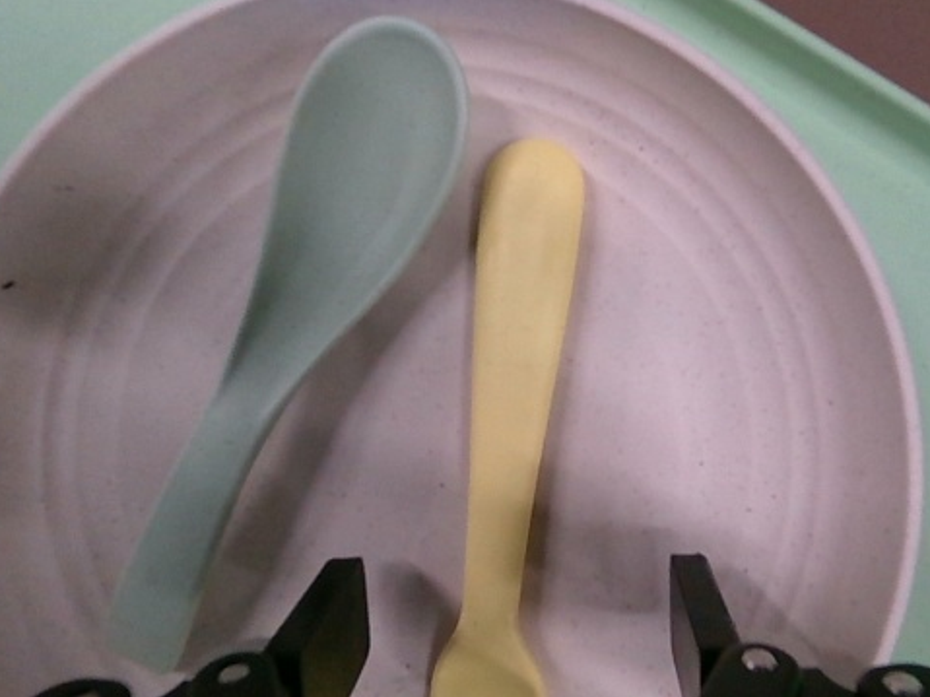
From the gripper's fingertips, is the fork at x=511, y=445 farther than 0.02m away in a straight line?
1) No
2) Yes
2) Yes

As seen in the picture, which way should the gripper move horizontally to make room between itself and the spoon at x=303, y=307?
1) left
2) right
2) right

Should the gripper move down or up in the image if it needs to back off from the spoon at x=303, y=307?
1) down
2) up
1) down

